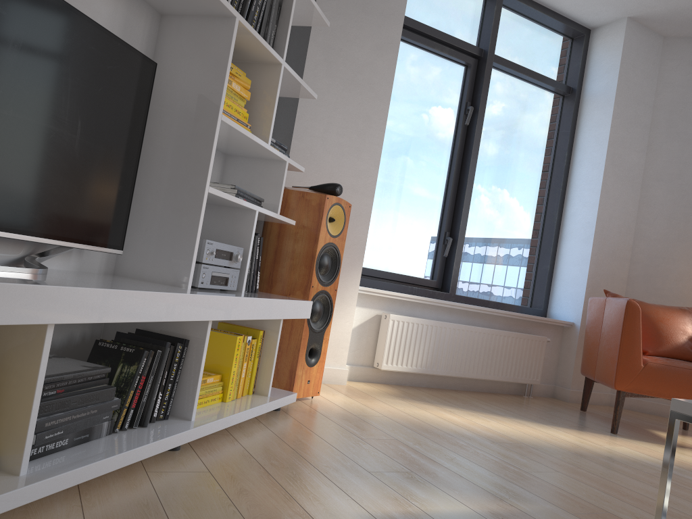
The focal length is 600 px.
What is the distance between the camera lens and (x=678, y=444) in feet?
11.5

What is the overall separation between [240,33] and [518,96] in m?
3.17

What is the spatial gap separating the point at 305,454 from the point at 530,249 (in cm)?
337

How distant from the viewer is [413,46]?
4.29 m

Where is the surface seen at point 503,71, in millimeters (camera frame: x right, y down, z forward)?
(1234, -1466, 4685)

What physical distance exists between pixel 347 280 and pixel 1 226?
7.55 feet

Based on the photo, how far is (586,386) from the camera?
4168 millimetres

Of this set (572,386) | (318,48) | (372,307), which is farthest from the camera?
(572,386)

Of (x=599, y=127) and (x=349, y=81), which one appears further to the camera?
(x=599, y=127)

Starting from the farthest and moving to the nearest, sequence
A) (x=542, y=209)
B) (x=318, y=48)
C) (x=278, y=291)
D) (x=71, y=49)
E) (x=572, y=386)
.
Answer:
(x=542, y=209) → (x=572, y=386) → (x=318, y=48) → (x=278, y=291) → (x=71, y=49)

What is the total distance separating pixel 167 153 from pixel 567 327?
359 centimetres

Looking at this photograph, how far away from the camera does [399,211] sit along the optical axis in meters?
4.30

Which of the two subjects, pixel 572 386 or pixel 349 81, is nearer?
pixel 349 81

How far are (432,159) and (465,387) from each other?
5.45 ft

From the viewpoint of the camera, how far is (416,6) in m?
4.29

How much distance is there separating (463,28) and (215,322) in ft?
10.2

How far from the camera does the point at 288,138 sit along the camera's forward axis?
3349 millimetres

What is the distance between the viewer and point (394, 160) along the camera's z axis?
4257 mm

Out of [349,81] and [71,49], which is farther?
[349,81]

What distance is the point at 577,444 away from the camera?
3017 mm

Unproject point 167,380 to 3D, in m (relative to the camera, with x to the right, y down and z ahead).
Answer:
(-0.56, 0.38, 1.89)

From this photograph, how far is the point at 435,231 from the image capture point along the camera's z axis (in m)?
4.45

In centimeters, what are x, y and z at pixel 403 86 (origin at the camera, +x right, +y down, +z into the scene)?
(41, -123, 426)
